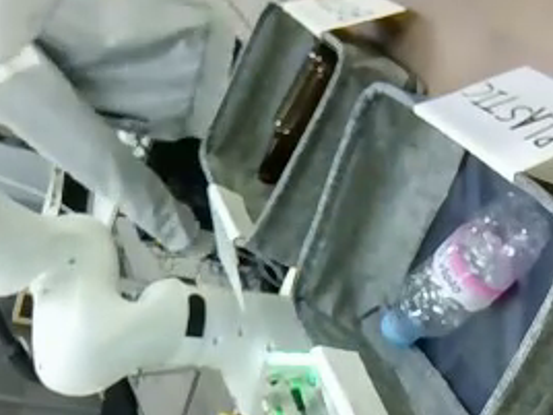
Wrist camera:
I'm trying to figure out how much farther back the spot at pixel (186,333) is than the spot at pixel (428,329). Any idea? approx. 35.5 centimetres
I'm trying to figure out how much farther back the spot at pixel (529,3) is than the spot at pixel (537,149). Any idea? approx. 15.6 centimetres
I'm trying to figure out how much farther back the spot at pixel (81,288) is than the spot at pixel (403,304). Any idea? approx. 26.3 centimetres
What's the z-distance of the spot at pixel (347,52) from the camera? approx. 68.2 centimetres
how far is it the spot at pixel (81,288) to the spot at pixel (529,3) approx. 58.3 centimetres
Straight-line distance, the spot at pixel (347,52) to the spot at pixel (537,149)? approx. 28.0 centimetres
